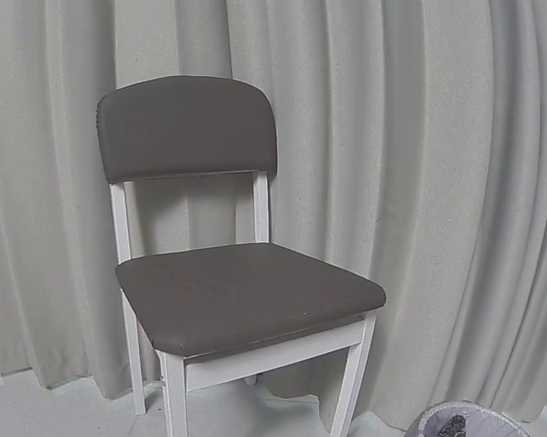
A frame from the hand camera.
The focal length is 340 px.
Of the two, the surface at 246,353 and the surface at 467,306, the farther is the surface at 467,306.
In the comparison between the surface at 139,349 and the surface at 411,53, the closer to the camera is the surface at 411,53.
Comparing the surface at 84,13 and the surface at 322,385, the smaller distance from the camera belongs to the surface at 84,13.
